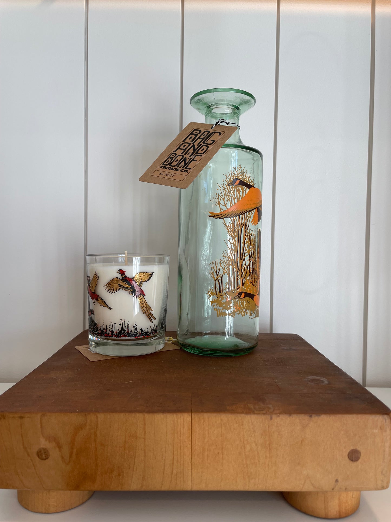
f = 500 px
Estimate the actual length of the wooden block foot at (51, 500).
That's around 53mm.
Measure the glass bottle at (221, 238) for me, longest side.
About 266mm.
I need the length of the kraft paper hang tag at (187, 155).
It comes to about 91mm.
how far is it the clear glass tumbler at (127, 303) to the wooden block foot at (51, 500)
Approximately 173mm.
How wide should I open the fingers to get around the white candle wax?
83mm
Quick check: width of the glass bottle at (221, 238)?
Best guess: 80mm.
